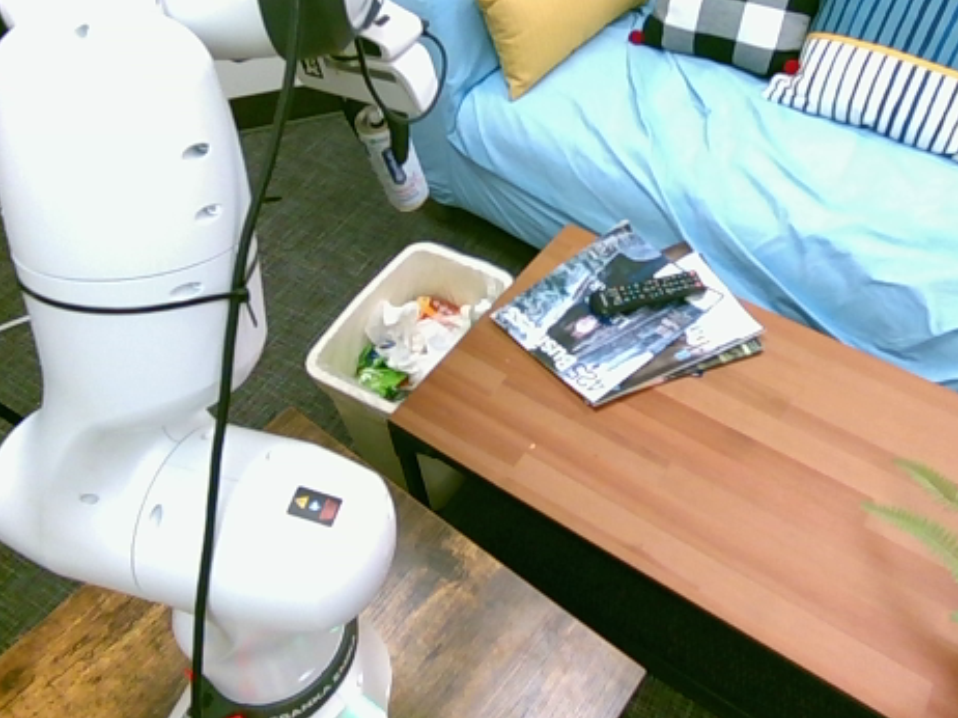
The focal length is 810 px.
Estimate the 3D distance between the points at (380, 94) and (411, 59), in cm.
7.3
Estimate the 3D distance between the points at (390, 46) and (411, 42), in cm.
3.1
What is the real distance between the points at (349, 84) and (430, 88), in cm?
11.0
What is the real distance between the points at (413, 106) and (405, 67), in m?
0.053
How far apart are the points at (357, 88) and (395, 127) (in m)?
0.064
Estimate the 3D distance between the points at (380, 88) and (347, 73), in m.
0.049
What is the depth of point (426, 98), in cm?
93.4
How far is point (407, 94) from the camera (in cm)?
93.0
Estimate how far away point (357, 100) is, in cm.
101.3
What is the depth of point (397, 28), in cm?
89.4
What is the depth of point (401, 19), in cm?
90.4
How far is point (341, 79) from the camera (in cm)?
97.7
